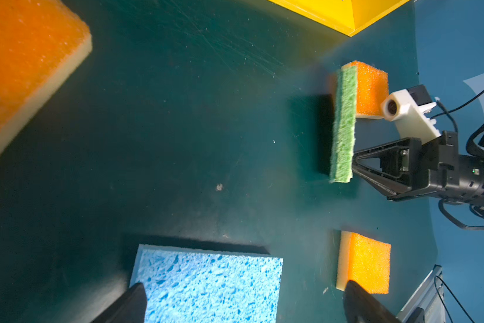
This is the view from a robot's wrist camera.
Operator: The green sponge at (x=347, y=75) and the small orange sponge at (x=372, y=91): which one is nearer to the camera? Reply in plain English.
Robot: Checking the green sponge at (x=347, y=75) against the small orange sponge at (x=372, y=91), the one with less depth is the green sponge.
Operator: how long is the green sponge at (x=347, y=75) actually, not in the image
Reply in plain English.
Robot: A ruler laid along the green sponge at (x=347, y=75) would read about 14cm.
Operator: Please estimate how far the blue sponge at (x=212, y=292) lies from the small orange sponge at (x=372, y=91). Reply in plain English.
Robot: The small orange sponge at (x=372, y=91) lies at a distance from the blue sponge at (x=212, y=292) of about 33cm.
